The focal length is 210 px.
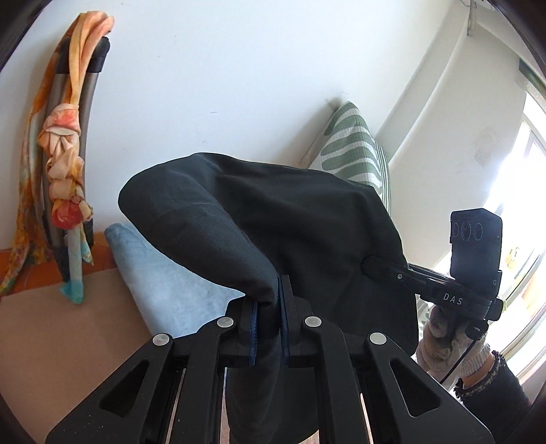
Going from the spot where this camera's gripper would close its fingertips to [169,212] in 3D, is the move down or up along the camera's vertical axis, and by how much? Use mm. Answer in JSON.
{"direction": "up", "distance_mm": 41}

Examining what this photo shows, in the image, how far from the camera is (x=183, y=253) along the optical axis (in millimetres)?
88

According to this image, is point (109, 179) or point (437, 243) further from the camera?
point (437, 243)

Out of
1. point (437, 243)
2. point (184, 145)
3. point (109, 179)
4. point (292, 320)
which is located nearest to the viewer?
point (292, 320)

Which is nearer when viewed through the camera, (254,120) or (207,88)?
(207,88)

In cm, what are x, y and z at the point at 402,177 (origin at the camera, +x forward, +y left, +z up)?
(105.1, -79.2, 29.7)

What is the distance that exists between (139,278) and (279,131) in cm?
41.3

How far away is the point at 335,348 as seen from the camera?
0.201 ft

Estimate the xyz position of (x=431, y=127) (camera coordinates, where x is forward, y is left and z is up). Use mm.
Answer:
(861, -955, 588)

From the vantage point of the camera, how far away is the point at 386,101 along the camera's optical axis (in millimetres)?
653

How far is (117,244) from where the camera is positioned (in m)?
0.235

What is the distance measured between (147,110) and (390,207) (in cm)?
95.7

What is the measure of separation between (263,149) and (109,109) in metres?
0.344

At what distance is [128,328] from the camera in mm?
211

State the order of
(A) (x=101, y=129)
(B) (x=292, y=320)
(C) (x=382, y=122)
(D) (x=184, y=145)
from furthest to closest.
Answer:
1. (C) (x=382, y=122)
2. (D) (x=184, y=145)
3. (A) (x=101, y=129)
4. (B) (x=292, y=320)

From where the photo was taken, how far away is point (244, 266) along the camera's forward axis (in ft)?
0.312

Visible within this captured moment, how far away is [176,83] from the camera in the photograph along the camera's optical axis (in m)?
0.233

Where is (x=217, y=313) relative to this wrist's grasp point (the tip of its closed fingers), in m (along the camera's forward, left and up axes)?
(0.142, 0.073, -0.087)

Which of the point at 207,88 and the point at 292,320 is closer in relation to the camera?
the point at 292,320

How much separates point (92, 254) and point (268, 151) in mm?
429

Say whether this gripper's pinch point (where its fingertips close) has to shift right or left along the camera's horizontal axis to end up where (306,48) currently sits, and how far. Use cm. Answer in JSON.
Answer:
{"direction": "right", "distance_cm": 7.3}

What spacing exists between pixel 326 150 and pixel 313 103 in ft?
0.426

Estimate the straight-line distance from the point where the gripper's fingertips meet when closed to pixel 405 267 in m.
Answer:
0.135

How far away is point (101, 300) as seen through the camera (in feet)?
0.689

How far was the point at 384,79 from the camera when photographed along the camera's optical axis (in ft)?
1.723

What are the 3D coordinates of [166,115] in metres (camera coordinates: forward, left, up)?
(0.262, 0.158, 0.171)

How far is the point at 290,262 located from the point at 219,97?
0.959 feet
